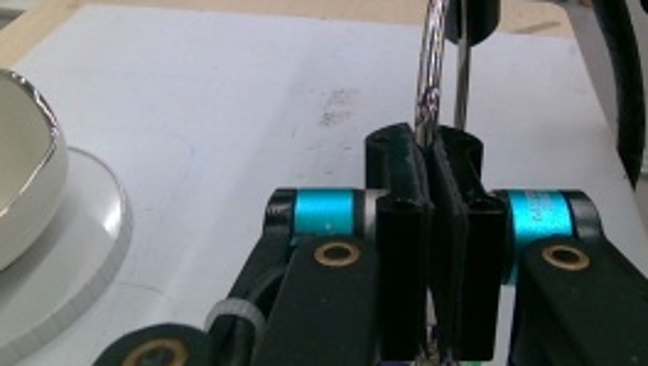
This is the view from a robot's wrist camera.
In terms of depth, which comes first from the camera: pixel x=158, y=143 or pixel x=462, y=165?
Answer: pixel x=462, y=165
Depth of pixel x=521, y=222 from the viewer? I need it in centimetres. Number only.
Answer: 8.2
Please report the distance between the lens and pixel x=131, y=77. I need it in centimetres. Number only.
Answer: 46.7
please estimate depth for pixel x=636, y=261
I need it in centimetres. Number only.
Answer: 31.0
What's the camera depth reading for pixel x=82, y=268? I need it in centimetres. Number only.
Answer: 30.6
